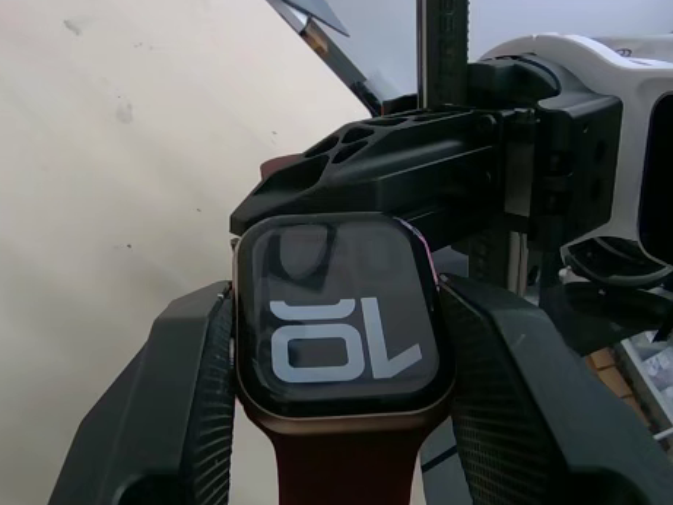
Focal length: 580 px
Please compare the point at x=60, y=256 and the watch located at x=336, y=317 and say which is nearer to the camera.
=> The watch located at x=336, y=317.
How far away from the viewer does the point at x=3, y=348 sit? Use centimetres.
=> About 15.6 cm.
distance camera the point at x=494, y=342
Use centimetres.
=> About 7.6 cm.
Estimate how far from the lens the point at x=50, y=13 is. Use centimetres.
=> About 27.8 cm.
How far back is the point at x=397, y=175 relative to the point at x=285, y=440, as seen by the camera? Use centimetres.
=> About 3.5 cm.
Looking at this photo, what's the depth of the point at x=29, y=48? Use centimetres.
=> About 24.8 cm.
